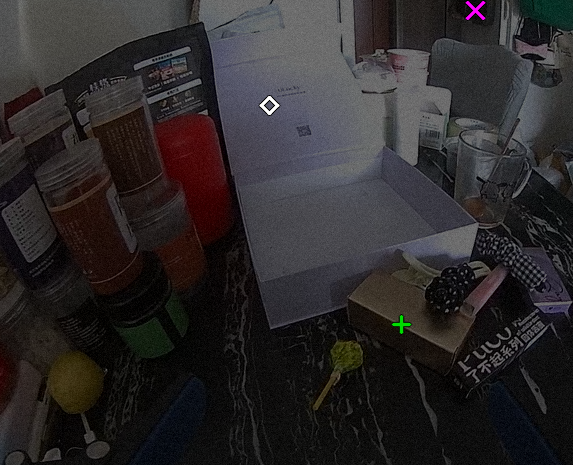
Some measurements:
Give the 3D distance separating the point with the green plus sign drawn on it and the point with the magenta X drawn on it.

The actual distance between the point with the green plus sign drawn on it and the point with the magenta X drawn on it is close to 2.375 meters.

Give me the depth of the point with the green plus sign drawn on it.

In this image, the depth of the point with the green plus sign drawn on it is roughly 0.246 meters.

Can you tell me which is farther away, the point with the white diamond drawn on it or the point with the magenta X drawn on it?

For the point with the white diamond drawn on it versus the point with the magenta X drawn on it, the deeper object is the point with the magenta X drawn on it.

